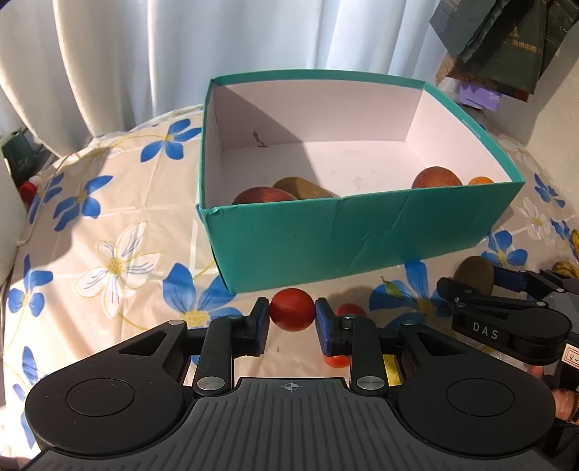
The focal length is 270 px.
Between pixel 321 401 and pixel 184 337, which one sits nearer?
pixel 321 401

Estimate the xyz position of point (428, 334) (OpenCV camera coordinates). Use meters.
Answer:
(0.049, 0.034, 0.083)

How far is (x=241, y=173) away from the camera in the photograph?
0.312m

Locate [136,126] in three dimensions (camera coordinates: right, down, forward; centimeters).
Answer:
(-27.5, -20.1, 40.1)

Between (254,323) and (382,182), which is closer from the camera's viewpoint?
(254,323)

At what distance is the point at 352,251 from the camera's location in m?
0.203

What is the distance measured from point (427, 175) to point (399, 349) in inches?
8.53

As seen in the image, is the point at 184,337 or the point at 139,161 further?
the point at 139,161

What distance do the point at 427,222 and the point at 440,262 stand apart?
0.088 metres

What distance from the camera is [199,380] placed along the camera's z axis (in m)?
0.061

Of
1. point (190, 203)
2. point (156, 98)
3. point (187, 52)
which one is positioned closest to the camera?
point (190, 203)

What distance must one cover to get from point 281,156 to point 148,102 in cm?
28.4

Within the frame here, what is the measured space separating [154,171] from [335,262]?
26.0 centimetres

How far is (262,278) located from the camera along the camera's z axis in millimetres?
211

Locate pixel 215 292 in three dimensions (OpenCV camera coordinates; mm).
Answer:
(-65, 47, 227)

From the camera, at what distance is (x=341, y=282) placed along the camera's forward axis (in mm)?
238

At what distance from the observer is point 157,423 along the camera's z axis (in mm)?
43

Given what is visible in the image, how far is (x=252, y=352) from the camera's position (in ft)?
0.322

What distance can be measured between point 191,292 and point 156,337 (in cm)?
14.9

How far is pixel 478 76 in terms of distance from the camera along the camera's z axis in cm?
33.3

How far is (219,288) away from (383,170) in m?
0.246

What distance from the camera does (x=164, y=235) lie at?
26.0 centimetres

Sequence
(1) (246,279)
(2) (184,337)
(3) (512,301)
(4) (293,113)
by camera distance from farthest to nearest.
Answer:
(4) (293,113)
(1) (246,279)
(3) (512,301)
(2) (184,337)
